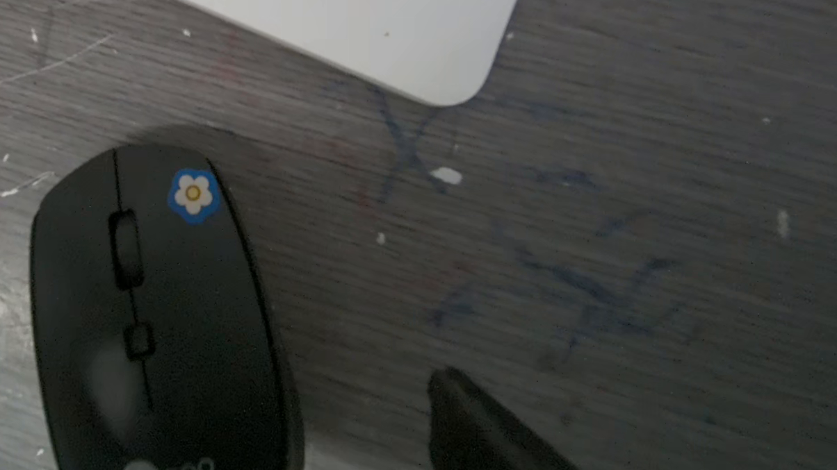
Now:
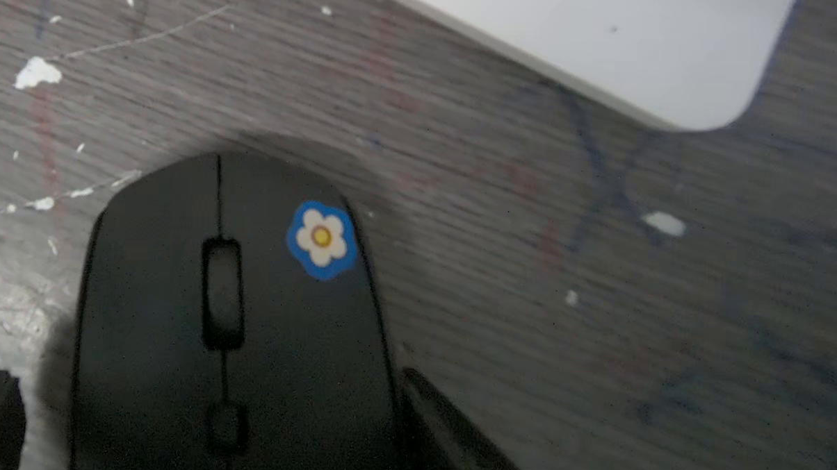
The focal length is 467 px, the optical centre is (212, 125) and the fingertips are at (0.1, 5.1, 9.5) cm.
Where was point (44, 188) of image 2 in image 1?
out of view
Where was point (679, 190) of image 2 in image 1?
[457, 149]
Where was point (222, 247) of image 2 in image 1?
[123, 217]
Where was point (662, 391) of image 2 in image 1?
[448, 301]
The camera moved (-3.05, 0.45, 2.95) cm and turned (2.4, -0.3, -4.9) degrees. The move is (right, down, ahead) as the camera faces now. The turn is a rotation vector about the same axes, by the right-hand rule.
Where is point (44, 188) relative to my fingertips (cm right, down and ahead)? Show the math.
In image 1: out of view, so can't triangulate
Depth ≈ 10.7 cm
Right of the camera ≈ -3.8 cm
Down from the camera ≈ 1.3 cm
Offset = (right, down, depth) − fingertips = (-3.8, 1.3, 10.7) − (0.1, 5.1, 9.5) = (-3.9, -3.8, 1.2) cm
Would the fingertips close on that exact spot? no
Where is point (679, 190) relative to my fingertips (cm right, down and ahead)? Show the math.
In image 1: (457, 149)
Lens distortion: small
With the camera's turn undone = (457, 149) rotated by (-2.4, 0.3, 4.9) degrees = (457, 190)
Parallax in x = 457 − 679 = -222 px
Pixels from centre = 457 − 212 = 245 px
Depth = (focal length × move right − pixels from centre × move ahead) / parallax = (467 × (-3.05) − 245 × 2.95) / (-222) = (-1424.35 − 722.75) / (-222) = -2147.1 / (-222) = 9.7 cm
Right of the camera = (x − centre x) × depth / focal length = (679 − 212) × 9.7 / 467 = 9.7 cm
Down from the camera = (y − centre y) × depth / focal length = (190 − 125) × 9.7 / 467 = 1.4 cm
Offset = (right, down, depth) − fingertips = (9.7, 1.4, 9.7) − (0.1, 5.1, 9.5) = (9.6, -3.7, 0.2) cm
Would the fingertips close on that exact spot? no
